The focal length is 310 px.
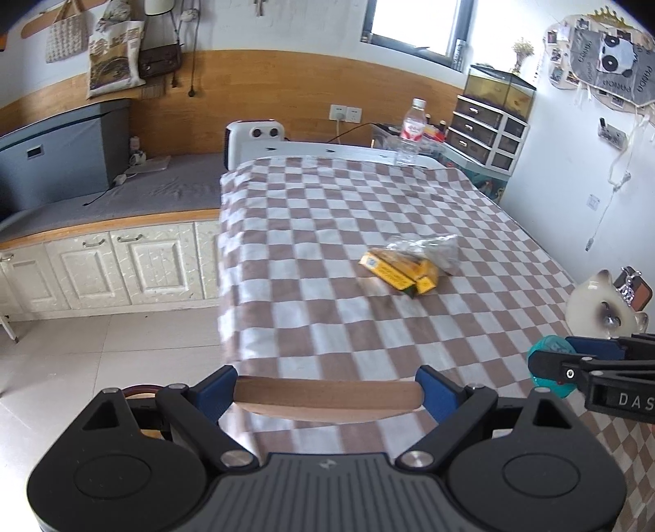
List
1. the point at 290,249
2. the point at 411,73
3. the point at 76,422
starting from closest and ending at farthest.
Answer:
the point at 76,422 < the point at 290,249 < the point at 411,73

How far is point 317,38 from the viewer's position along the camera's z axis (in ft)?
3.464

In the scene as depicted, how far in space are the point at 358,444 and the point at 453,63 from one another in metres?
1.975

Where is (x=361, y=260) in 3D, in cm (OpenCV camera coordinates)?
(4.5, -5.0, 39.4)

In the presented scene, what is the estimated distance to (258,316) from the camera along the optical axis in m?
0.327

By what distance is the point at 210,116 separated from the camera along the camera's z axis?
1.196 m

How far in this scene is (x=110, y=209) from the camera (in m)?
0.860

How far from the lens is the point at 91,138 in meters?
0.790

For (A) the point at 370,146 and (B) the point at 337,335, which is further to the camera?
(A) the point at 370,146

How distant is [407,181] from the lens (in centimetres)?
72.3

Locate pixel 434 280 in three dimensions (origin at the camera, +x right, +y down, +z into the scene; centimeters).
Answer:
(13.9, -2.3, 37.8)

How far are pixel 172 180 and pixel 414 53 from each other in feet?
4.613

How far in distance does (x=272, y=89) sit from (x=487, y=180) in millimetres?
1099

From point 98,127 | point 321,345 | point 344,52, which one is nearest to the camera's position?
point 321,345

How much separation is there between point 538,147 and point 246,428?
4.957 feet

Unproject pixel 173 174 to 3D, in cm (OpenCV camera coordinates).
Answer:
(-64.3, -52.4, 109.4)

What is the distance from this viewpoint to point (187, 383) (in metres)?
1.017

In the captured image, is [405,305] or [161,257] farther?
[161,257]

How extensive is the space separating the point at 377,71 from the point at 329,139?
46.1 cm

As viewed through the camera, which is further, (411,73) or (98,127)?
(411,73)

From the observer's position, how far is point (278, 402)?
0.432 ft

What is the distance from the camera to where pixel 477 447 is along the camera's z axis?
0.060 meters

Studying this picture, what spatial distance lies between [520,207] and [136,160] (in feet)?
6.031
